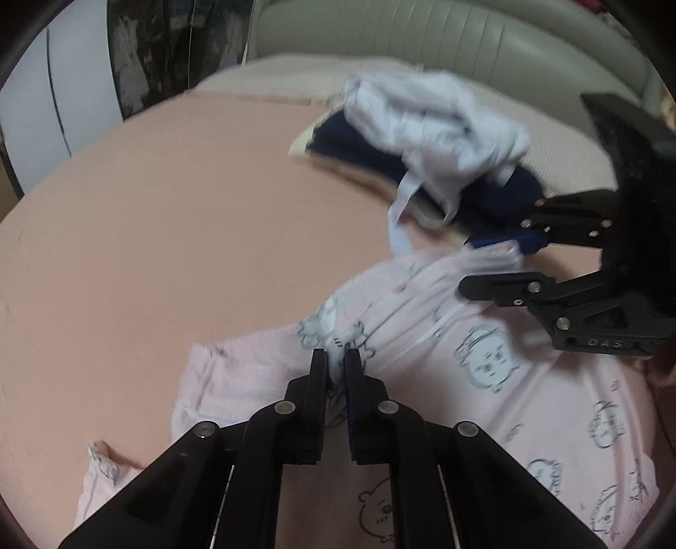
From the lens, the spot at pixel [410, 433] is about 6 cm away.
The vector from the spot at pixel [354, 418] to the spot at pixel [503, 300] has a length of 10 cm.
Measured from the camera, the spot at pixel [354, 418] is 8 cm away.
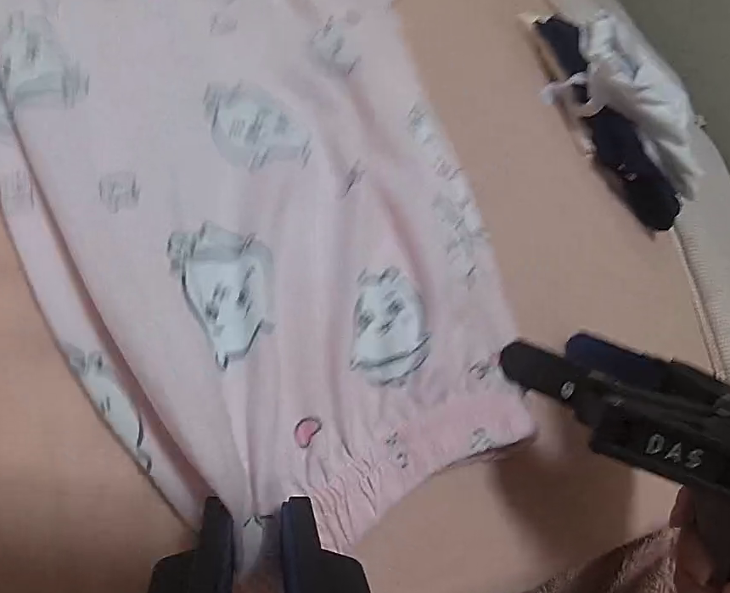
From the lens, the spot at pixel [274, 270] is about 15 cm away.
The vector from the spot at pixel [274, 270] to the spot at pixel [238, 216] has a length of 2 cm.
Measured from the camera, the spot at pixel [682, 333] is 41 cm away.
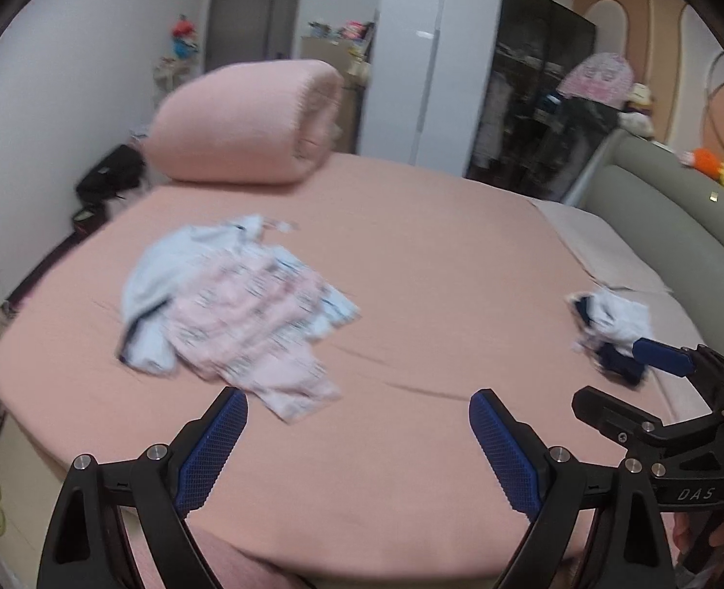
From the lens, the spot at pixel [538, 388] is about 42 cm away.
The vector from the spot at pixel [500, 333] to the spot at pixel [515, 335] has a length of 4 cm.
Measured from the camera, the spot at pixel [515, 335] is 51 cm away.
